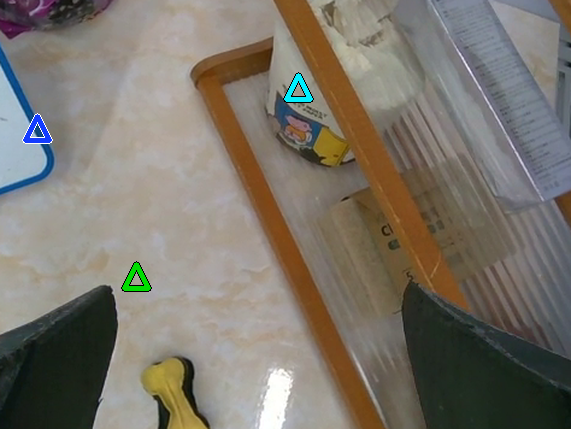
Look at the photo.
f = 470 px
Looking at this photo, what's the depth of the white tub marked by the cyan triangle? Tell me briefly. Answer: Looks like 354 millimeters.
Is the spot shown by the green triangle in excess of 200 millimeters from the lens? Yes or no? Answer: Yes.
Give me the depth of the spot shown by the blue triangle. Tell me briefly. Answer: 372 millimeters or so.
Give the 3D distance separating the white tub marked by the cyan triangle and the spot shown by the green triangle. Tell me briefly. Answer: 211 millimeters
